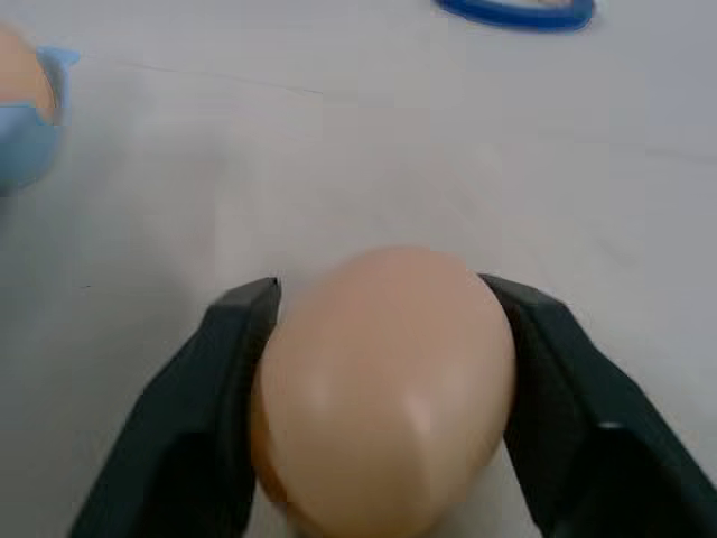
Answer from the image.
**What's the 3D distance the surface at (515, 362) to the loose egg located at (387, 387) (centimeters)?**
2.5 centimetres.

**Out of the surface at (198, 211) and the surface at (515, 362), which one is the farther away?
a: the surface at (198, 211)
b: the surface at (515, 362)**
a

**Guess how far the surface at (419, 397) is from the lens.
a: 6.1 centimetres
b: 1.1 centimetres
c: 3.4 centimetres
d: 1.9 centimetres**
a

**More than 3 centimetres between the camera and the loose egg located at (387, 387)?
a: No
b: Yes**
b

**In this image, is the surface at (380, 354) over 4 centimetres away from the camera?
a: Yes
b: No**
a

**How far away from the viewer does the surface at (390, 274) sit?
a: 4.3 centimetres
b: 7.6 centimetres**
b

